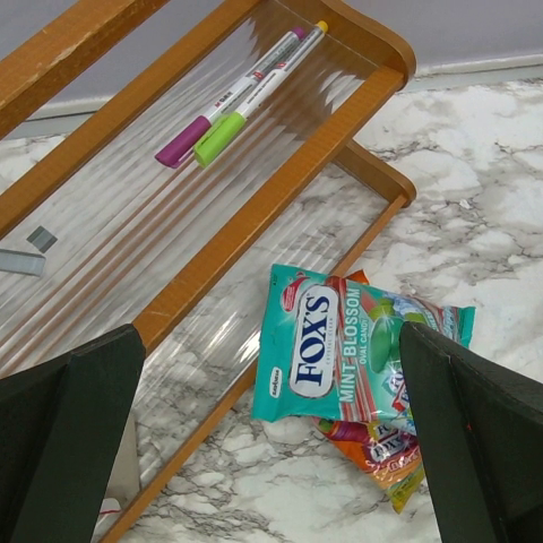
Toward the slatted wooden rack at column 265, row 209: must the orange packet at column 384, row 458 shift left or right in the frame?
Left
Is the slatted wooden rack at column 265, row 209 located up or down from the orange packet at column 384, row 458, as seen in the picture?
Up
